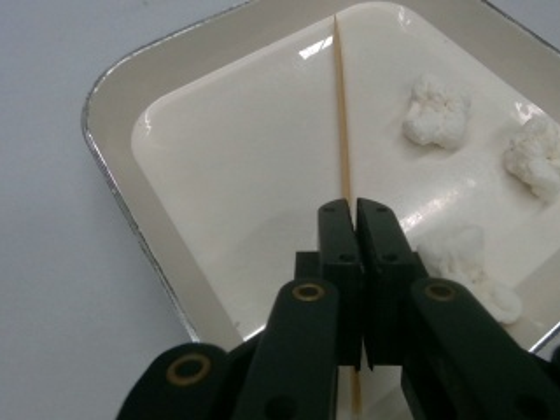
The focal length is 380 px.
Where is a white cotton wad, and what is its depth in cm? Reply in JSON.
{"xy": [434, 121], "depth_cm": 12.8}
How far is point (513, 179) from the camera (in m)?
0.127
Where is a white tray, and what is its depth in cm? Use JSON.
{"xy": [216, 149], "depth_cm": 13.5}
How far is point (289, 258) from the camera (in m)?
0.116
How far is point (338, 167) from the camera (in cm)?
13.1
